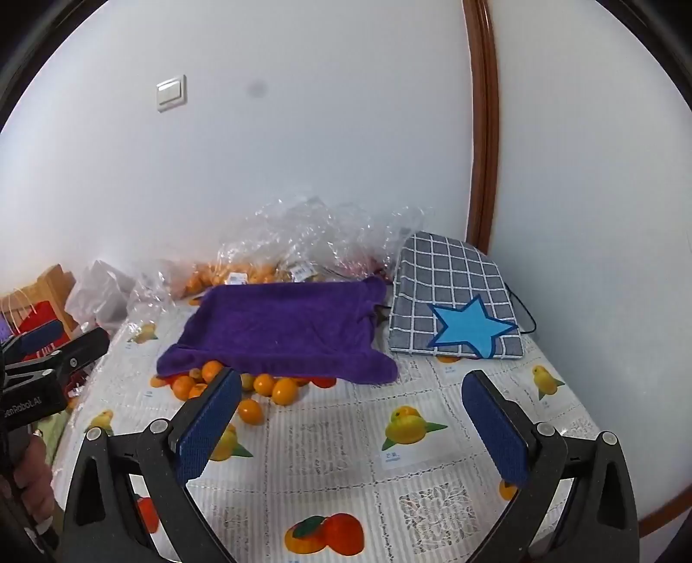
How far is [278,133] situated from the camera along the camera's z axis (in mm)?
532

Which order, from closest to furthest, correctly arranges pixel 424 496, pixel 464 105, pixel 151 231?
pixel 424 496 → pixel 464 105 → pixel 151 231

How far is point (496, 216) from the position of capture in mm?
631

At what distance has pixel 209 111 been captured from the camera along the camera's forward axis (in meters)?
0.47

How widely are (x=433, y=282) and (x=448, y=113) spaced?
0.46 m

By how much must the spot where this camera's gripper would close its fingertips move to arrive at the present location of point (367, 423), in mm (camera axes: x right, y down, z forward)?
(20, 130, 186)

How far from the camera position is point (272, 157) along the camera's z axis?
563 mm

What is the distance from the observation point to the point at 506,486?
0.21 metres

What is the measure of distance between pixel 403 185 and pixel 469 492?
66.3cm

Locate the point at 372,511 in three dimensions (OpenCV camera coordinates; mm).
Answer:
(23, 232, 215)

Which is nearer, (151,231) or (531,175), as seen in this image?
(531,175)

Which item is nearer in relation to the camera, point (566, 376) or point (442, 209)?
point (566, 376)

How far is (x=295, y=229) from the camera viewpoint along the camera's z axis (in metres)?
0.61

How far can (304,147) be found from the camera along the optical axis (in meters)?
0.56

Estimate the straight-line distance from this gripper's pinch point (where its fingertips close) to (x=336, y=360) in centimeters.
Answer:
24.9

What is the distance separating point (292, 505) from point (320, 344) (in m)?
0.26

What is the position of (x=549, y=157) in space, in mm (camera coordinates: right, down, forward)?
(412, -284, 382)

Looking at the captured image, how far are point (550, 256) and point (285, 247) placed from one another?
60.8cm

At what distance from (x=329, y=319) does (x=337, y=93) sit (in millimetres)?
521

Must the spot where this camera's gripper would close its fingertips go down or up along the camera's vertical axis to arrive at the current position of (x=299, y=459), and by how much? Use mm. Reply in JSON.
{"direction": "down", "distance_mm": 160}

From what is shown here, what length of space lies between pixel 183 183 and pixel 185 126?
15.5cm

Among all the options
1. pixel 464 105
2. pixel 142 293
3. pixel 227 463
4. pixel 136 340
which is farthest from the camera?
pixel 464 105

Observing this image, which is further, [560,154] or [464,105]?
[464,105]

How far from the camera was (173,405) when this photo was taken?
0.32m

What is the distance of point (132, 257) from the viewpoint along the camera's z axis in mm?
616

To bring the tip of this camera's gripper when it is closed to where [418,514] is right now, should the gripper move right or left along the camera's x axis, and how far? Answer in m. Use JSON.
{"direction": "right", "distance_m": 0.071}

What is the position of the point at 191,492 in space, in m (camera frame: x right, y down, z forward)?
(-0.193, 0.239, 0.211)
